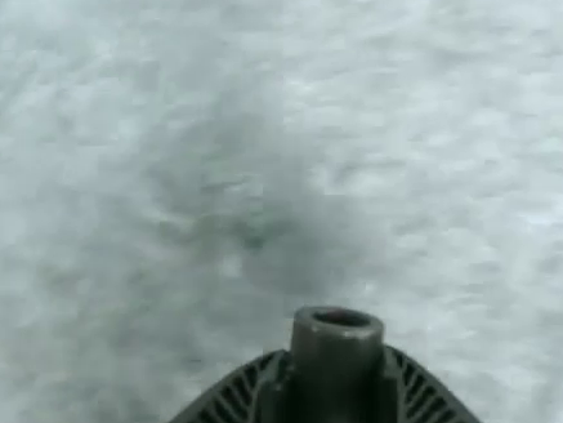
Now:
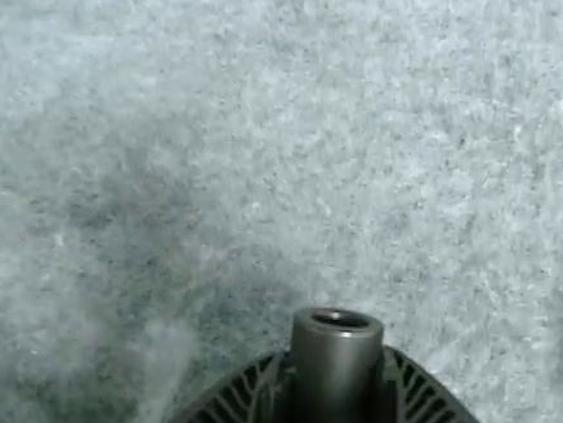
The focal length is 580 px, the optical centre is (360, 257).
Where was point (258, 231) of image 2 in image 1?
[414, 257]
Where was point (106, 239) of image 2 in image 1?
[275, 254]
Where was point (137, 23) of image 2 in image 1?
[296, 22]
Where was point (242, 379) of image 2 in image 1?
on the gripper
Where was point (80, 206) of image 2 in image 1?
[251, 219]
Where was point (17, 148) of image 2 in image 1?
[191, 155]
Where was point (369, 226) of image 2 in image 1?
[523, 261]
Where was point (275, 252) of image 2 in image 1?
[430, 280]
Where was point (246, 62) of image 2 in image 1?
[405, 72]
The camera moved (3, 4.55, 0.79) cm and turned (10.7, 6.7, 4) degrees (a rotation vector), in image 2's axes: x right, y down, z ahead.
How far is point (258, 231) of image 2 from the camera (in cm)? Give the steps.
Same point in image 1: (414, 257)
Lens distortion: small
With the camera's turn undone = (414, 257) rotated by (-10.7, -6.7, -4) degrees = (350, 365)
Disparity in y = 365 - 231 = 134 px
Pixels from centre = 365 - 257 = 108 px
Depth = (focal length * move down - pixels from centre * move ahead) / disparity = (580 * 4.55 - 108 * 0.79) / 134 = (2639 - 85.32) / 134 = 2553.68 / 134 = 19.1 cm
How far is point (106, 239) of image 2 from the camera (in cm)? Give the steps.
Same point in image 1: (275, 254)
Lens distortion: small
With the camera's turn undone = (275, 254) rotated by (-10.7, -6.7, -4) degrees = (206, 374)
Disparity in y = 374 - 239 = 135 px
Pixels from centre = 374 - 257 = 117 px
Depth = (focal length * move down - pixels from centre * move ahead) / disparity = (580 * 4.55 - 117 * 0.79) / 135 = (2639 - 92.43) / 135 = 2546.57 / 135 = 18.9 cm
